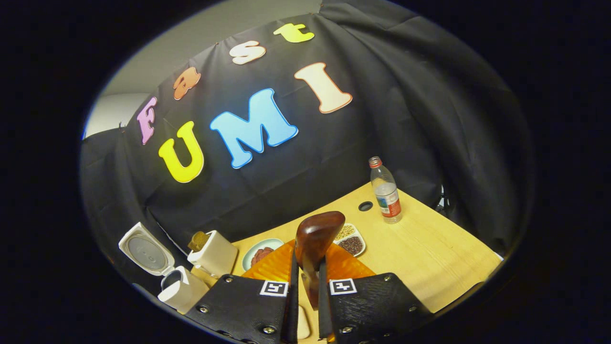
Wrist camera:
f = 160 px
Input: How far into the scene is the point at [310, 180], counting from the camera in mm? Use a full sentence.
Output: The distance between the lens and the point at [310, 180] is 677 mm.
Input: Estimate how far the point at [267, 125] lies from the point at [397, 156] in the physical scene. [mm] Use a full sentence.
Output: Going straight from the point at [397, 156] to the point at [267, 125] covers 599 mm.
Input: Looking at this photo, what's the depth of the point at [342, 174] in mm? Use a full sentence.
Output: The distance between the lens and the point at [342, 174] is 681 mm.
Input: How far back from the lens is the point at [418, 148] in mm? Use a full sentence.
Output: The range from the camera to the point at [418, 148] is 523 mm.
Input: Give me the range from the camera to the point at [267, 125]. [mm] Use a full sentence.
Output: Judging by eye, the point at [267, 125] is 615 mm from the camera.
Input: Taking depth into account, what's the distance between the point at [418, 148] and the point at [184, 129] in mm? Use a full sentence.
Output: In the real scene, the point at [418, 148] and the point at [184, 129] are separated by 1115 mm, point to point.
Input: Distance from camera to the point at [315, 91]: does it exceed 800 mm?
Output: No
